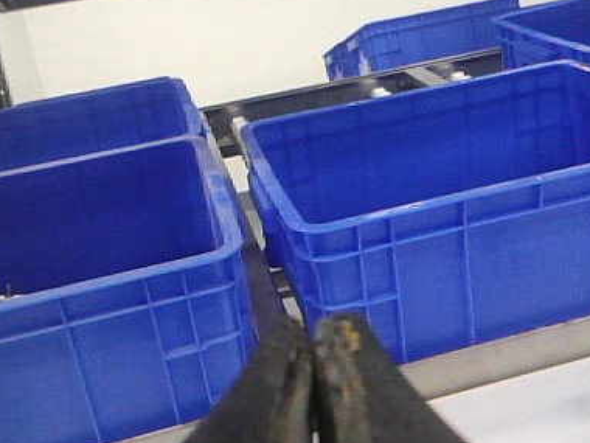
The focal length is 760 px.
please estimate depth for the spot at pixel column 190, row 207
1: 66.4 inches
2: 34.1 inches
2: 34.1 inches
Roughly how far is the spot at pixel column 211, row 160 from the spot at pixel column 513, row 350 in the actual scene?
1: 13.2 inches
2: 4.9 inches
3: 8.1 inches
1: 13.2 inches
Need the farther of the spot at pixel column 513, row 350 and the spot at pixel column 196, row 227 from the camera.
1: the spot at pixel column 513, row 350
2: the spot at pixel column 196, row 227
2: the spot at pixel column 196, row 227
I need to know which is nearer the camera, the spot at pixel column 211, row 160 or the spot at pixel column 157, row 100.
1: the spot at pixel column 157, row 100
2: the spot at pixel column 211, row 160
2: the spot at pixel column 211, row 160
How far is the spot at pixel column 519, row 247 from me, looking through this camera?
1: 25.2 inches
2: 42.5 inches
1: 25.2 inches
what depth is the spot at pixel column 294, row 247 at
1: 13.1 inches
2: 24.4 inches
2: 24.4 inches
